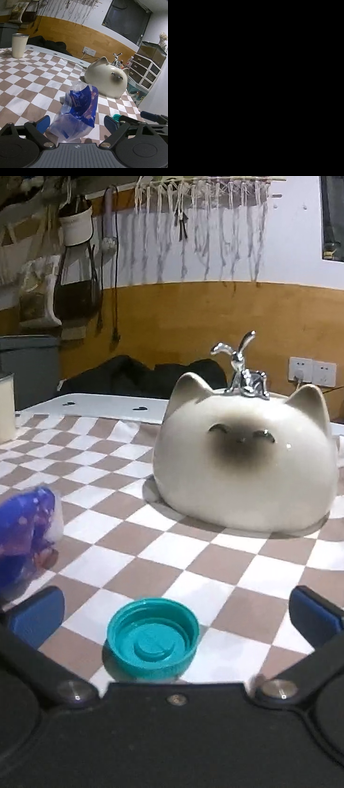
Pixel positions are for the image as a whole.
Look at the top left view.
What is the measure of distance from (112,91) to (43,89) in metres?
0.23

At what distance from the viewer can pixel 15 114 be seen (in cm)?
13.5

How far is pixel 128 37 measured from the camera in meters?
1.23

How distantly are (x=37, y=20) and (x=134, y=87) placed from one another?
1.46m

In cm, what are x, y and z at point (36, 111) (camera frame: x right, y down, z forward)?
(-9.3, 5.1, 16.5)

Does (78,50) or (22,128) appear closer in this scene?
(22,128)

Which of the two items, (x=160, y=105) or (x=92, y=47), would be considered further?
(x=92, y=47)

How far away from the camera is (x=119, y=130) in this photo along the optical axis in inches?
3.05

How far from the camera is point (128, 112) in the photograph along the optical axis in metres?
0.30

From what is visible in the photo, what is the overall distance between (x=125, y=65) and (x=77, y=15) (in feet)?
2.92

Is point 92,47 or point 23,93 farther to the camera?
point 92,47

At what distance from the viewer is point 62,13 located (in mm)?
1024

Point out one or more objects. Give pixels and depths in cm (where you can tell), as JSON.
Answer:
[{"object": "checkered tablecloth", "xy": [12, 82], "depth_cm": 20.3}, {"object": "cap", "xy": [115, 117]}]

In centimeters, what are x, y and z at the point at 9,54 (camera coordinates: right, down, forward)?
(-34.7, -15.1, 34.0)

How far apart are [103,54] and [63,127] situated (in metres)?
1.30

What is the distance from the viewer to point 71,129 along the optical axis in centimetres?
11.9

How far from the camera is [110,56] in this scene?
130.7 cm

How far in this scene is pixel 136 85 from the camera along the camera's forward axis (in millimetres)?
885
